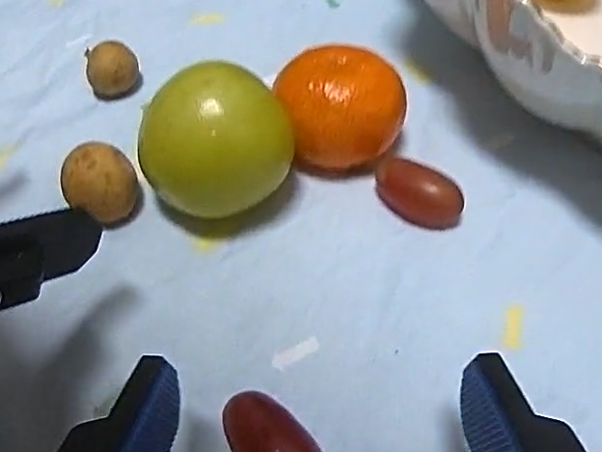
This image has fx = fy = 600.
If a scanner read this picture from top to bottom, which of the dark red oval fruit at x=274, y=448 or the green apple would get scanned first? The green apple
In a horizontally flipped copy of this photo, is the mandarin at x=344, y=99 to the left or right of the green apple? Left
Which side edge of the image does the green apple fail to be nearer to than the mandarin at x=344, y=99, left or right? Right
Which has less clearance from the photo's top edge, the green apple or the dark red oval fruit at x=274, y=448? The green apple
